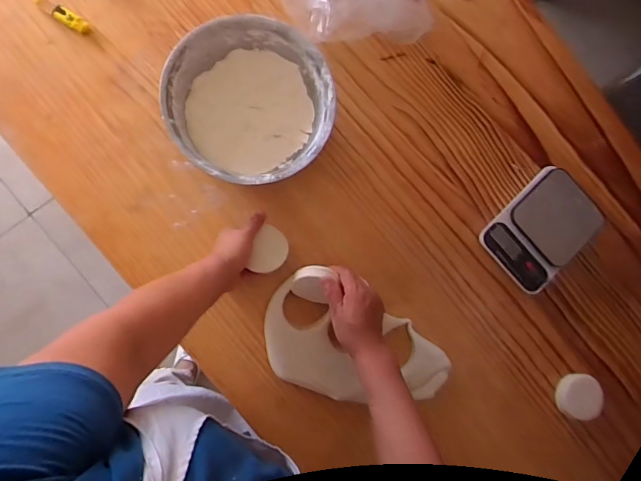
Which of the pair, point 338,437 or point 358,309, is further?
point 338,437

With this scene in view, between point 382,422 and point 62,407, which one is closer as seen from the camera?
point 62,407

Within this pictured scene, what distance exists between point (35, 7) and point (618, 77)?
5.555ft

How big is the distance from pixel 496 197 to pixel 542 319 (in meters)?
0.210

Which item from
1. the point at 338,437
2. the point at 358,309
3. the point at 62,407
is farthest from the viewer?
the point at 338,437

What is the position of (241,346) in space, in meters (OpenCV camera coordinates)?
(-0.118, 0.159, 0.657)

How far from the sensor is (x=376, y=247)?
0.703m

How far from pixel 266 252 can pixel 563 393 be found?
1.630ft

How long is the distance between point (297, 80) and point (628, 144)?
581mm

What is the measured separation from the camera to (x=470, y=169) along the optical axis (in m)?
0.740

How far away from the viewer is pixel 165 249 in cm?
66.5

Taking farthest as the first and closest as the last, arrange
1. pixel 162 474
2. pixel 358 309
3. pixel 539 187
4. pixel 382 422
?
pixel 539 187
pixel 358 309
pixel 382 422
pixel 162 474

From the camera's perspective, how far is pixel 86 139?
0.661 meters

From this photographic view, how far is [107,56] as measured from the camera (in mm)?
679

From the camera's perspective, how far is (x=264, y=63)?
694mm

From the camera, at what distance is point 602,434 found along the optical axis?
2.182ft

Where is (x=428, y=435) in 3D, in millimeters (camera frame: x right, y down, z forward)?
(124, 224, 502)

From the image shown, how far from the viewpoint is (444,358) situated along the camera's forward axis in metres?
0.667

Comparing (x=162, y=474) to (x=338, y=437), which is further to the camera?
(x=338, y=437)

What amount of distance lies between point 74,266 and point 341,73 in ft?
3.466

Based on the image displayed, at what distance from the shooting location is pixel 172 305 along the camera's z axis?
1.463 feet

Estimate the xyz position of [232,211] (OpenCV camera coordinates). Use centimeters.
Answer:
(-13.7, -4.5, 68.1)

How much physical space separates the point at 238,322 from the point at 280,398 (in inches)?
5.08
